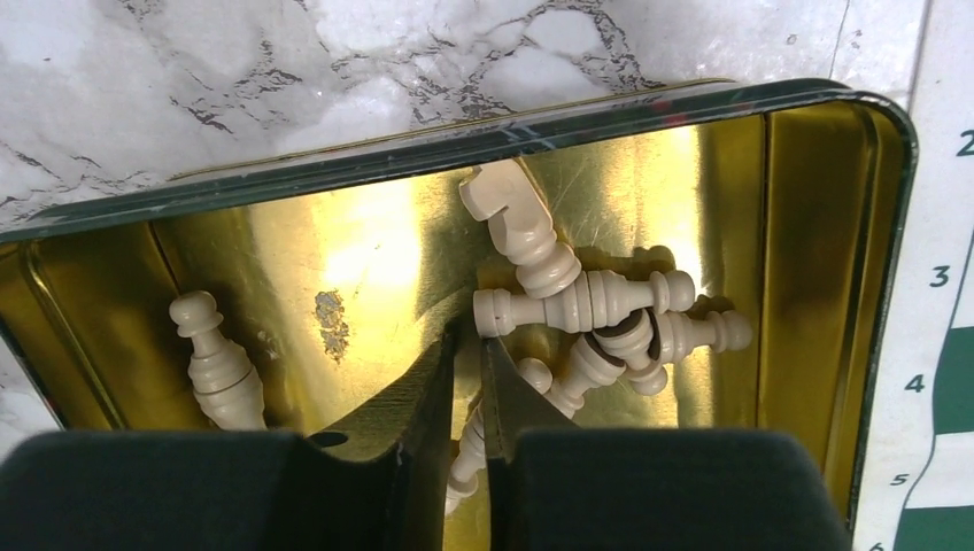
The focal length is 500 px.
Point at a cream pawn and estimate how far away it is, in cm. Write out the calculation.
Position in the image: (600, 299)
Edges: (476, 321), (693, 283)
Size in the image = sqrt((693 - 476)^2 + (321 - 283)^2) = 220 px
Real size: about 5.8 cm
Distance = focal length * real size / size in the image = 500 * 5.8 / 220 = 13.2 cm
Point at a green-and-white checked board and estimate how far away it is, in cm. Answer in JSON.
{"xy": [914, 505], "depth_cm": 17.4}
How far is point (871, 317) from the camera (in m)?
0.091
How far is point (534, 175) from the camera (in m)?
0.131
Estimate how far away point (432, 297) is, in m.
0.147
